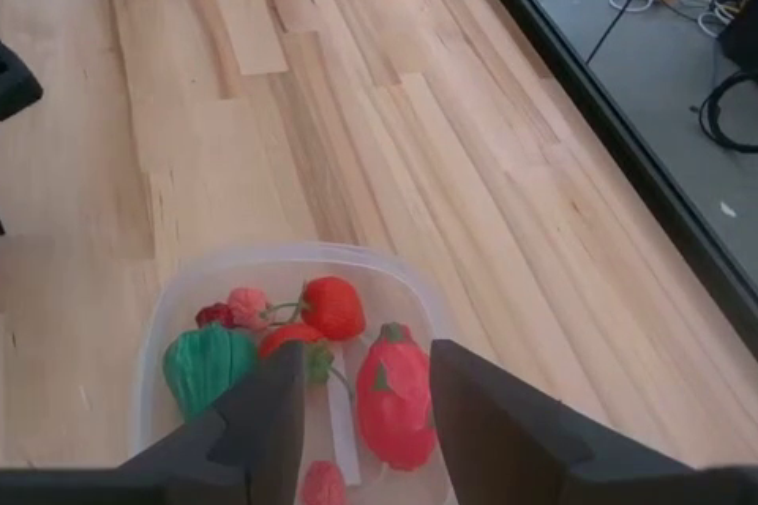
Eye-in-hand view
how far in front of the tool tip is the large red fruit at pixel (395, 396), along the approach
12.5 cm.

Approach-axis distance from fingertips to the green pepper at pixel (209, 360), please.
13.6 cm.

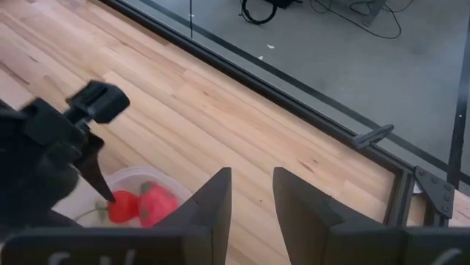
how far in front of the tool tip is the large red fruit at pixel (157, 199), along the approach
13.6 cm.

